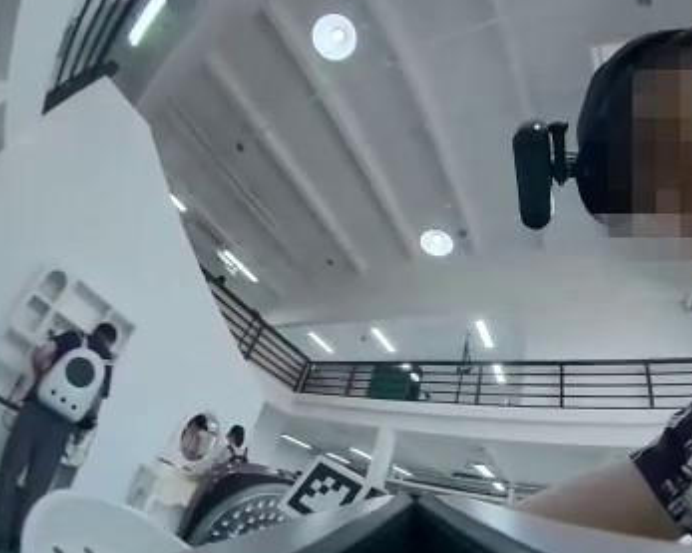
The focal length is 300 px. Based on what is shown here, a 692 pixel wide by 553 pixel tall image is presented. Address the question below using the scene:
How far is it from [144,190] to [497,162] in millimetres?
5142

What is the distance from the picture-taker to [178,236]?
344.2cm

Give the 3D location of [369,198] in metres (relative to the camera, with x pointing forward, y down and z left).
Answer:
(6.680, -1.703, -0.491)

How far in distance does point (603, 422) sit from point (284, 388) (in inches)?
227.93

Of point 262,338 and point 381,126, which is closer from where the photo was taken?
point 381,126

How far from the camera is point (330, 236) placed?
766.0cm

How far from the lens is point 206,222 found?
8.169 m

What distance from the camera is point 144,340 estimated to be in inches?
112.91

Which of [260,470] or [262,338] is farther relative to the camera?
[262,338]

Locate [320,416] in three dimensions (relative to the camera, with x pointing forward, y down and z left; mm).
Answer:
(5481, 2675, 578)

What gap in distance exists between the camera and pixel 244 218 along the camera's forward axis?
806.5 cm

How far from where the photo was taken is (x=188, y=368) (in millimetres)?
3210

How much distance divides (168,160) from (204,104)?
6.608 feet

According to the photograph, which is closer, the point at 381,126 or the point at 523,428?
the point at 523,428

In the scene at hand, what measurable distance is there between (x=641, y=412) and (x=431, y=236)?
4056 millimetres

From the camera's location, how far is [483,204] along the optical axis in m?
5.536

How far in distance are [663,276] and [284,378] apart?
7.788m

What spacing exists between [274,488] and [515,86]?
5.404 m

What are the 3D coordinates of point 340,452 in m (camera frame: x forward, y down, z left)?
(7.753, 4.991, 0.328)

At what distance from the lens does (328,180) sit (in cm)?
669.5

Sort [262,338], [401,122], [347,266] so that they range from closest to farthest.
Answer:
[401,122], [262,338], [347,266]

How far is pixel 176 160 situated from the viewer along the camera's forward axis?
719.6 centimetres

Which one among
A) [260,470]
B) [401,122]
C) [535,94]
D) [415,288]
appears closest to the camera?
[260,470]
